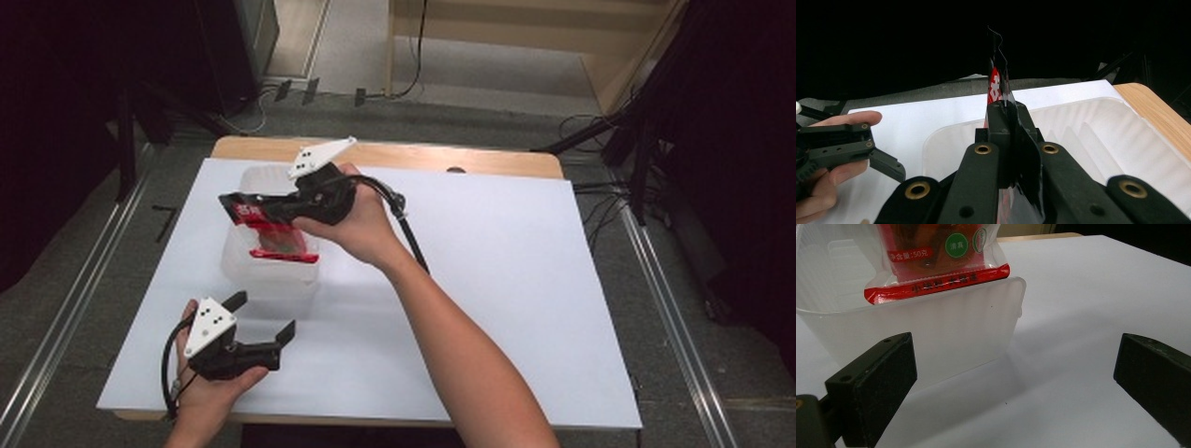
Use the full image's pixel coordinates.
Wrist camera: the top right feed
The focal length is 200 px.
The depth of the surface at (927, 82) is 128 cm.
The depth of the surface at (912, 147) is 31 cm.
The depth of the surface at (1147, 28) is 102 cm.
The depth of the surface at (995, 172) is 6 cm.
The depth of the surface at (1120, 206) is 5 cm.
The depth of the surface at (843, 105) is 135 cm.
